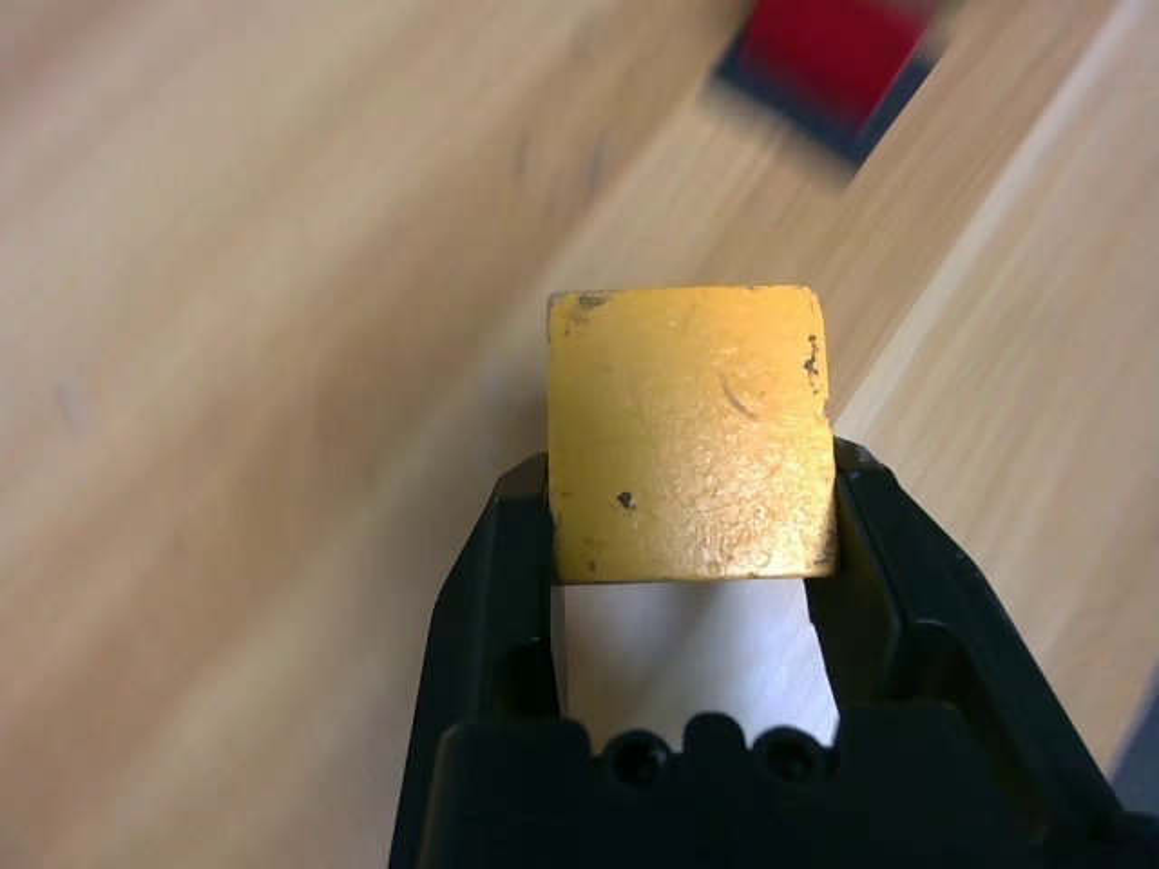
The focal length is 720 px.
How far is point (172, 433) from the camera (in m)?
0.16
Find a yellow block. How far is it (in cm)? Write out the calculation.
Pixel: (690, 439)
Edges: (687, 288), (694, 579)
Span in pixels = √((694 - 687)² + (579 - 288)²) = 291 px
Actual span ≈ 4.2 cm
Depth = focal length · actual span / span in pixels = 720 · 4.2 / 291 = 10.4 cm
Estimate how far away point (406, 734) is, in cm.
14.7
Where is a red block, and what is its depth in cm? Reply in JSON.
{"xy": [839, 53], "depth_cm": 17.8}
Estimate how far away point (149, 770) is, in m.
0.14
